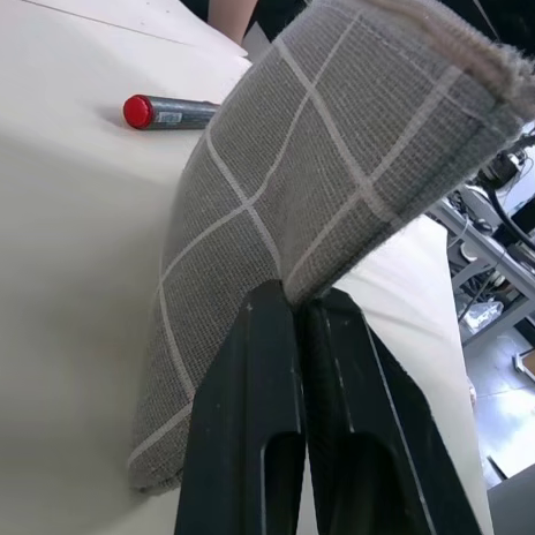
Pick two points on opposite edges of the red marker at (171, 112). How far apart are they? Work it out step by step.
Real size: about 1.6 cm
Edge pixels: (171, 99), (171, 128)
Size in the image = 128 - 99 = 29 px
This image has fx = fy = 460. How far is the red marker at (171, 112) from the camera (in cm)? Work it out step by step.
Distance from the camera = focal length * real size / size in the image = 460 * 1.6 / 29 = 25.4 cm
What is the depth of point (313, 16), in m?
0.118
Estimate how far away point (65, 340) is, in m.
0.116
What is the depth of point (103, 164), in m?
0.192
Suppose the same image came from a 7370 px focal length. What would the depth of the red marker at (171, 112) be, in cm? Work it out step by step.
Distance from the camera = focal length * real size / size in the image = 7370 * 1.6 / 29 = 406.6 cm
